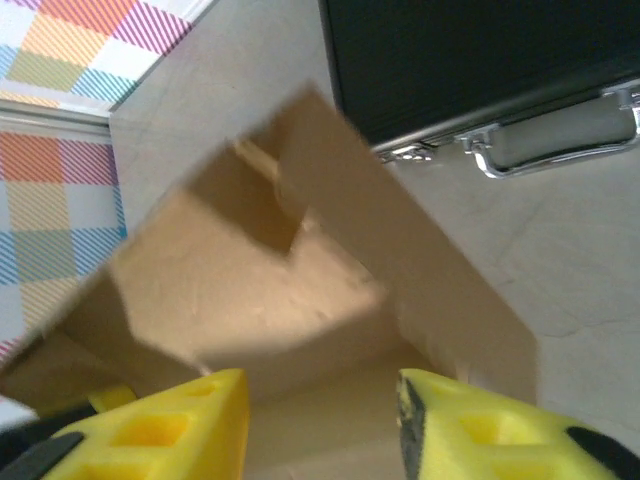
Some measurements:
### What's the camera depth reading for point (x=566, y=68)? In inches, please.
8.8 in.

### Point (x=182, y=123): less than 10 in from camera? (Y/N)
N.

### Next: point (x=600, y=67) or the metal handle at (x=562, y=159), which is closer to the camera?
Point (x=600, y=67).

